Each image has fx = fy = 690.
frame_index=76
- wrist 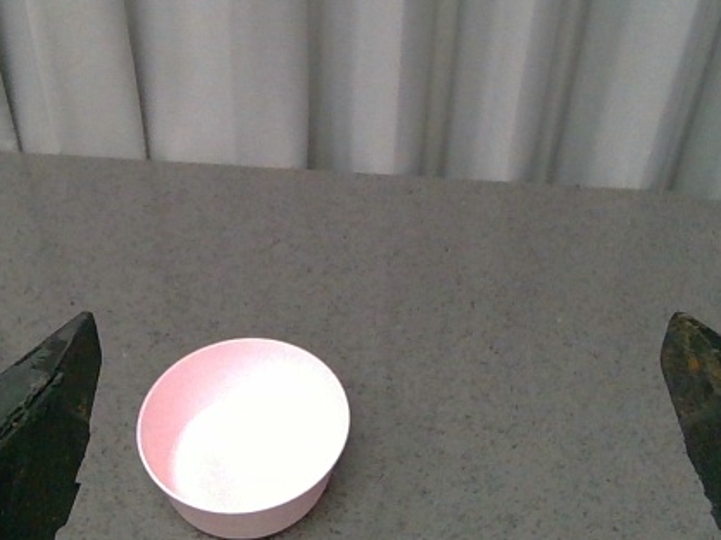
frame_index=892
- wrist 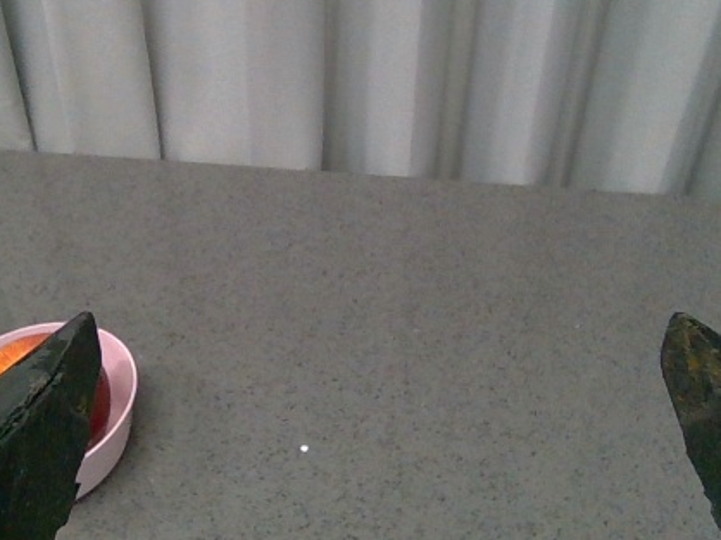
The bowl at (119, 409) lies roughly 36.0 centimetres from the fingertips.
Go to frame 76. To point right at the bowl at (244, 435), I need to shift 5.2 centimetres to the left and 29.4 centimetres down.
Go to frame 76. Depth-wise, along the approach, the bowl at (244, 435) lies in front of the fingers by 22.1 centimetres.
